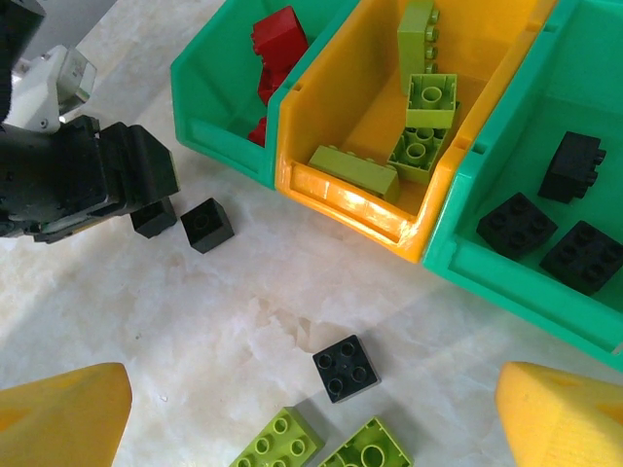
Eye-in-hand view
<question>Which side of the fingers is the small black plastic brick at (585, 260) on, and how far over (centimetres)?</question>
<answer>15.8 cm right.</answer>
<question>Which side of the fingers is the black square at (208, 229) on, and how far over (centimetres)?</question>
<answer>8.1 cm left.</answer>
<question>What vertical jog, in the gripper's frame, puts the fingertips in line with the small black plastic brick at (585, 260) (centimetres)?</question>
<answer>3.5 cm down.</answer>
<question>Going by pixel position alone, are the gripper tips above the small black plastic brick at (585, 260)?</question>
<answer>No.</answer>
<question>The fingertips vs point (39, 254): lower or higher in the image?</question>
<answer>Lower.</answer>
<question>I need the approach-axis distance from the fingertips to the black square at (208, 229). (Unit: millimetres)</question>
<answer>About 208 mm.</answer>
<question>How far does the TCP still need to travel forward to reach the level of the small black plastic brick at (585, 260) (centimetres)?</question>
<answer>About 12.2 cm.</answer>
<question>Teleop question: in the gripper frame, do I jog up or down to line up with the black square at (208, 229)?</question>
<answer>Down.</answer>
